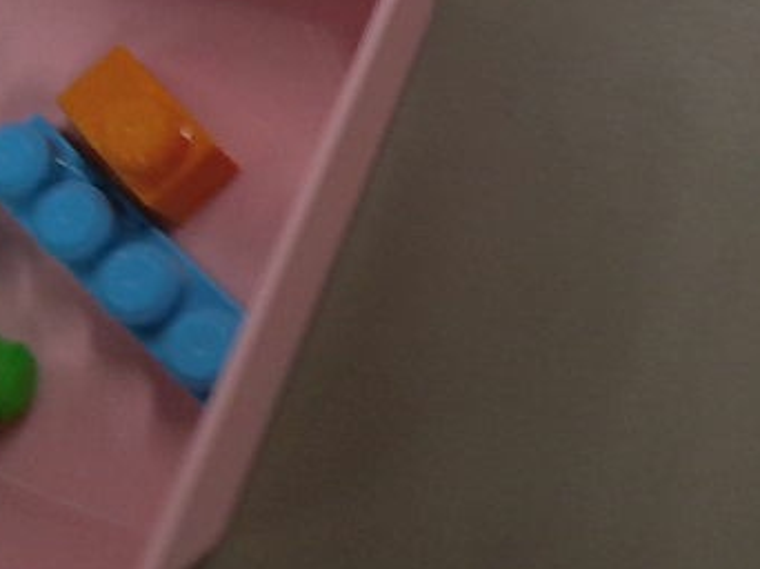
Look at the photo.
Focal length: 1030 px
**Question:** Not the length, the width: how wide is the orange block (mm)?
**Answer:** 31

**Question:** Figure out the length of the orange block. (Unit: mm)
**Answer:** 61

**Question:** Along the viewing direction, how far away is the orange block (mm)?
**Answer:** 342

